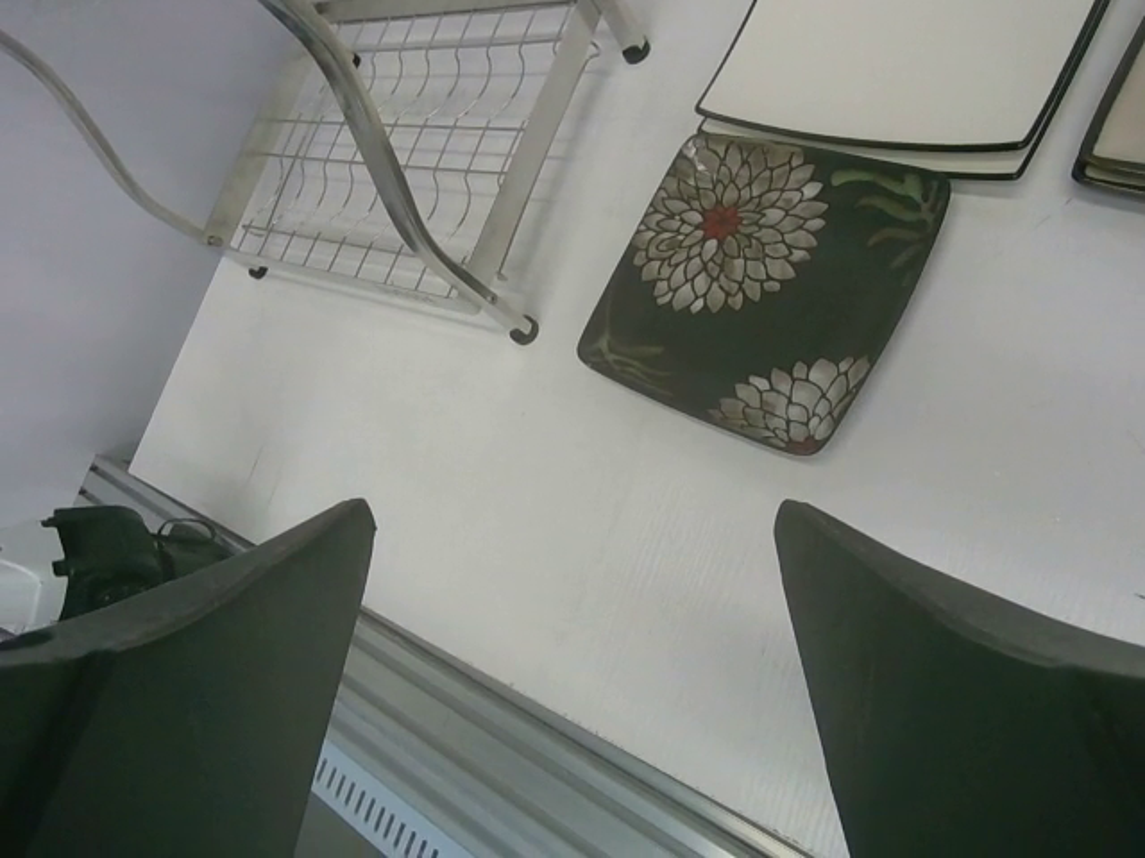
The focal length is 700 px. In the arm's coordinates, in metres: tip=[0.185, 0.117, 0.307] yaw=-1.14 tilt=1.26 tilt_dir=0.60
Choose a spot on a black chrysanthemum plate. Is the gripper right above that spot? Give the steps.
Black chrysanthemum plate: at (764, 277)
Spot straight below the gripper: (811, 621)
Offset right in the image ≈ -0.004 m
Offset up in the image ≈ 0.221 m
Image right, in the arm's axes = (cos(yaw), sin(yaw)) = (cos(-1.14), sin(-1.14)) = (0.418, -0.909)
Image up, in the arm's axes = (-sin(yaw), cos(yaw)) = (0.909, 0.418)
Move = offset right × image right + offset up × image up = -0.004 × (0.418, -0.909) + 0.221 × (0.909, 0.418) = (0.199, 0.096) m
Goal = tip + move = (0.185, 0.117) + (0.199, 0.096) = (0.384, 0.213) m
Length of the move = √(0.199² + 0.096²) = 0.221 m
Lined up (within 0.02 m)? 0.221 ≥ 0.02, so no
